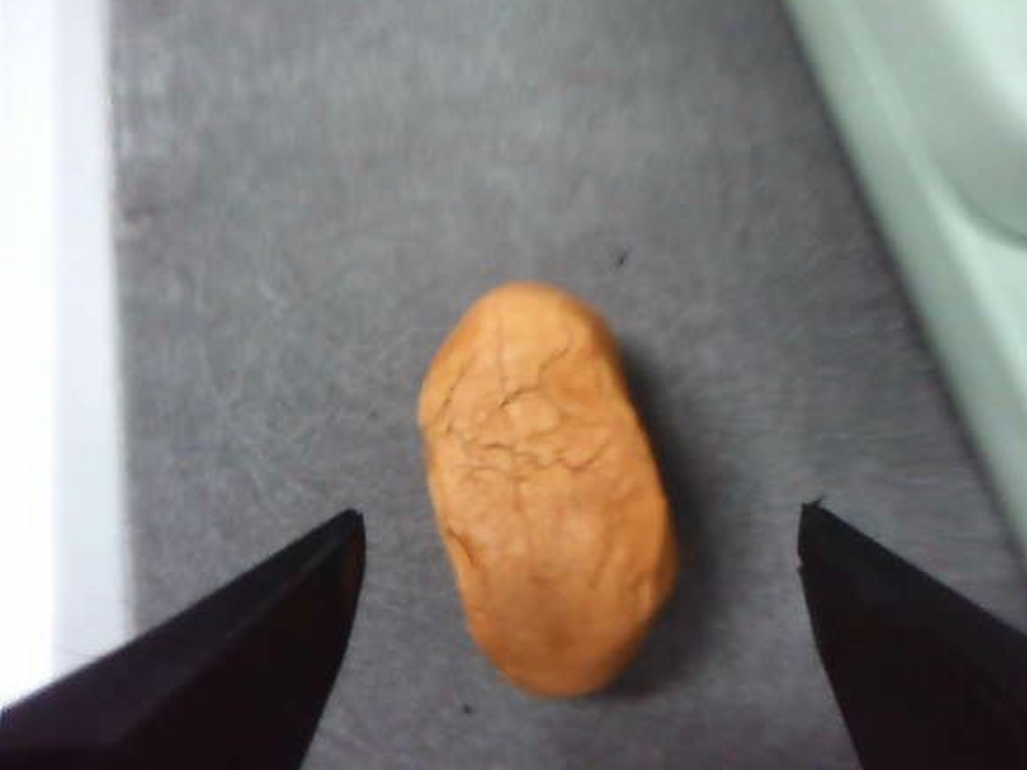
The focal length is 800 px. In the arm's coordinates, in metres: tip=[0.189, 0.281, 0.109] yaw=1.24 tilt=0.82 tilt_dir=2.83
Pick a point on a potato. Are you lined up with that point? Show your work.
Potato: pixel (546, 484)
Going straight down, the gripper lands at: (586, 575)
Gap right in the image ≈ -0.008 m
Gap up in the image ≈ 0.017 m
Image right, in the arm's axes = (cos(yaw), sin(yaw)) = (cos(1.24), sin(1.24)) = (0.325, 0.946)
Image up, in the arm's axes = (-sin(yaw), cos(yaw)) = (-0.946, 0.325)
Move = gap right × image right + gap up × image up = -0.008 × (0.325, 0.946) + 0.017 × (-0.946, 0.325) = (-0.019, -0.002) m
Target = tip + move = (0.189, 0.281) + (-0.019, -0.002) = (0.170, 0.279) m
Length of the move = √((-0.019)² + (-0.002)²) = 0.019 m
Lined up (within 0.02 m)? 0.019 < 0.02, so yes
